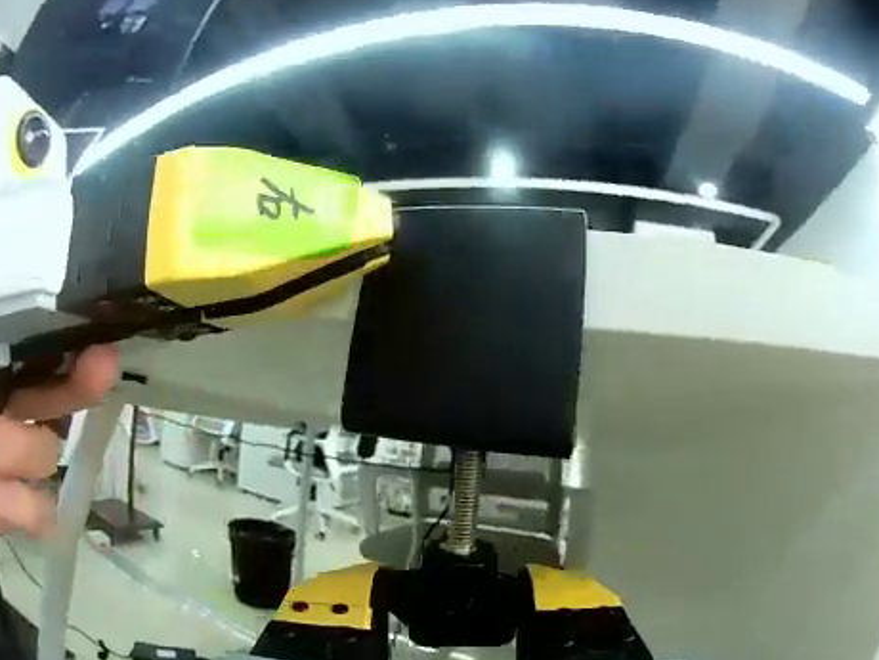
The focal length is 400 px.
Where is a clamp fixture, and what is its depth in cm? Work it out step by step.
Pixel: (469, 333)
Edges: (346, 366), (578, 386)
Size in pixels = sqrt((578 - 346)**2 + (386 - 366)**2) = 233 px
Real size ~ 4.7 cm
Distance = focal length * real size / size in pixels = 400 * 4.7 / 233 = 8.1 cm
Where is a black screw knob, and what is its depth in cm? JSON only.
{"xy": [450, 597], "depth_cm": 9.2}
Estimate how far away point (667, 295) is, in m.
0.075
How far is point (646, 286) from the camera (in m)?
0.076
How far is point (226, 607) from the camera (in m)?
1.025
